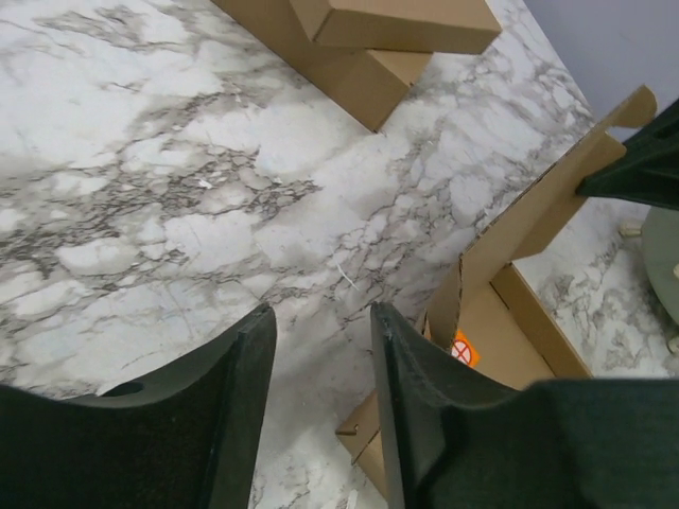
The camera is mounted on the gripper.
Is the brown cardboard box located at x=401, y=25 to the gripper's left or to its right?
Right.
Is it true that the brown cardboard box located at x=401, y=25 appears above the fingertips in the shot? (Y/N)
Y.
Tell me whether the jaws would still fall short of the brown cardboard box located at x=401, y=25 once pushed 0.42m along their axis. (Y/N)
N.
